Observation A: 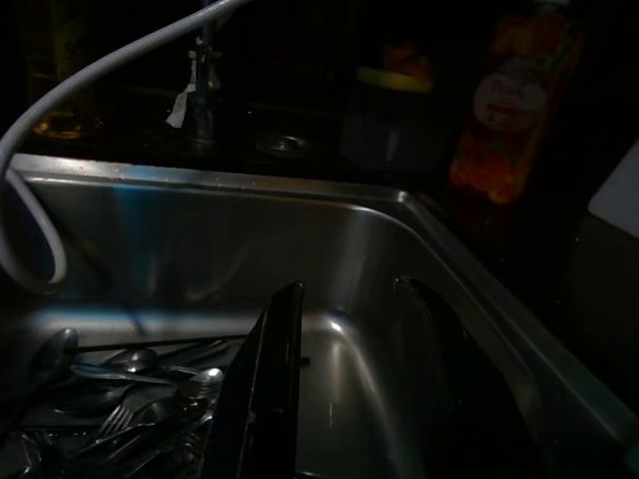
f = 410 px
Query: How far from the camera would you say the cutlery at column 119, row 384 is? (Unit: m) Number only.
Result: 0.450
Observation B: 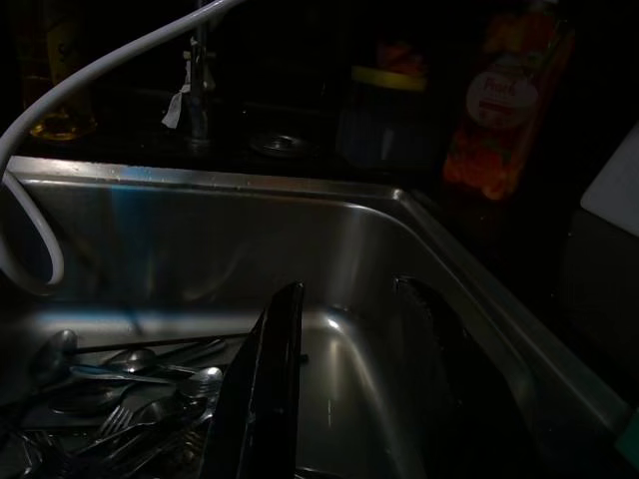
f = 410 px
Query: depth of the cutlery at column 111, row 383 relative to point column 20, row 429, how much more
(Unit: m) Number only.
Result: 0.062
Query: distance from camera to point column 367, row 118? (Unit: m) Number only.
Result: 0.527
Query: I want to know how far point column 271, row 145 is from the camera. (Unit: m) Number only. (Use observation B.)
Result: 0.537
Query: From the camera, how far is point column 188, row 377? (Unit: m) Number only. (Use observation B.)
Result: 0.478
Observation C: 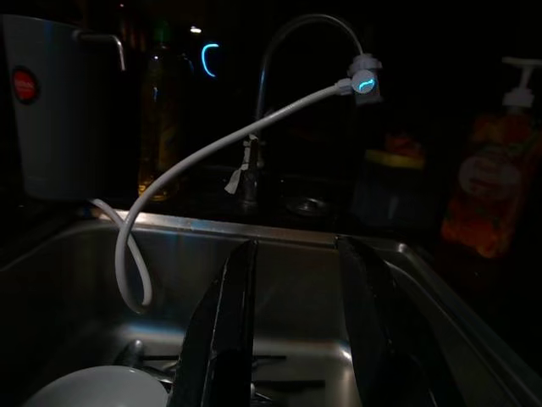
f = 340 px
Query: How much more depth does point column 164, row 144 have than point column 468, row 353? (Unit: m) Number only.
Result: 0.196
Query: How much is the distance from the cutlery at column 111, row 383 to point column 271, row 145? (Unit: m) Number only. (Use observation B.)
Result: 0.345
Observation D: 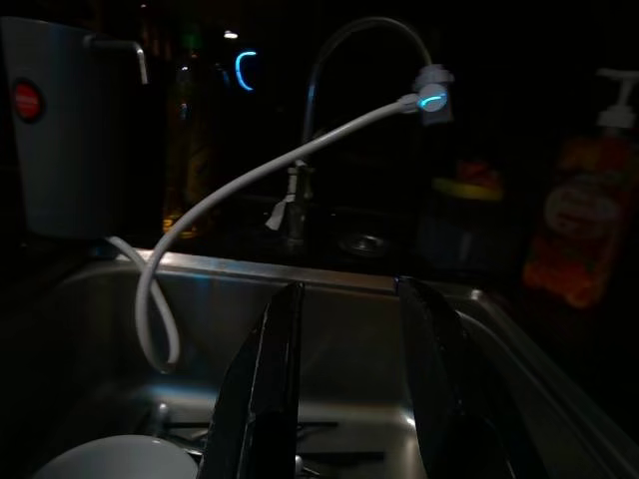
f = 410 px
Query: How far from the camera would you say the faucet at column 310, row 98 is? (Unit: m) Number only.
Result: 0.514
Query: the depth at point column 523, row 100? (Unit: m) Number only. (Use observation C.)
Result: 0.471
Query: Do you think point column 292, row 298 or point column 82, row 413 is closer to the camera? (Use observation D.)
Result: point column 292, row 298
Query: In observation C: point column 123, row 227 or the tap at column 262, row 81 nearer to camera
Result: point column 123, row 227
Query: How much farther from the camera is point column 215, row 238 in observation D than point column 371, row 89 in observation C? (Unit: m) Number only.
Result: 0.148
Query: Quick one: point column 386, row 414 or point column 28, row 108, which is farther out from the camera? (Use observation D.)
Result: point column 386, row 414
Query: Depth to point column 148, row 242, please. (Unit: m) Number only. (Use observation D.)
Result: 0.544
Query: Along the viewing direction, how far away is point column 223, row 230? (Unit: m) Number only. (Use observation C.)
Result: 0.546
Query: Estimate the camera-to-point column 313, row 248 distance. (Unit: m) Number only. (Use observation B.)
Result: 0.524
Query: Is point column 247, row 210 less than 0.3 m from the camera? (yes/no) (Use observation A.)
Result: no
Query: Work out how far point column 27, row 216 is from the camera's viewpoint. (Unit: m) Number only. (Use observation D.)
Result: 0.507
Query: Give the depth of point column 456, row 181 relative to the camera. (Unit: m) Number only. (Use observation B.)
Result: 0.516
